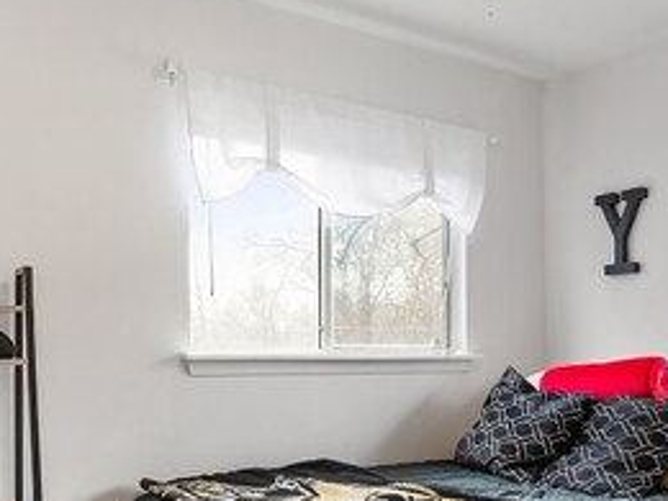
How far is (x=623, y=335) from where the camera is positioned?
339 cm

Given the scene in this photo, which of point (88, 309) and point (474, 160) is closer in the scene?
point (88, 309)

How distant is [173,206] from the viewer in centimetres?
287

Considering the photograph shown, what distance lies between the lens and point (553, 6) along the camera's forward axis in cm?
313

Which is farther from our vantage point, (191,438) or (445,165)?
(445,165)

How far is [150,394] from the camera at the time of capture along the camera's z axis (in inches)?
108

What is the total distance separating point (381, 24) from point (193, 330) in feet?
4.69

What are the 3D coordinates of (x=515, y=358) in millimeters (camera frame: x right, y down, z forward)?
(846, 505, 3674)

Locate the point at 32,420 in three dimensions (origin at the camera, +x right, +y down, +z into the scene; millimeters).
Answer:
(-866, 497, 2374)

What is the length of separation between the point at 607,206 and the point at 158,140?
1.89 m

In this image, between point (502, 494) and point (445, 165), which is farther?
point (445, 165)

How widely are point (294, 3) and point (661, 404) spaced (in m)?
1.98

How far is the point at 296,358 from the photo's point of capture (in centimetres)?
302

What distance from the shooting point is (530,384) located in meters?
3.29

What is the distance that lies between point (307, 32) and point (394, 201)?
28.4 inches

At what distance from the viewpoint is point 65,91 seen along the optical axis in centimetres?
273

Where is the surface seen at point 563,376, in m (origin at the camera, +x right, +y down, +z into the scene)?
(0.95, 0.52, 3.25)

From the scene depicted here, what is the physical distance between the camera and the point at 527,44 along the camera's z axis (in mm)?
3508

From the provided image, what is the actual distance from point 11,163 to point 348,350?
4.49 feet

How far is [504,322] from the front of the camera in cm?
366

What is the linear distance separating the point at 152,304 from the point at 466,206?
1439 mm
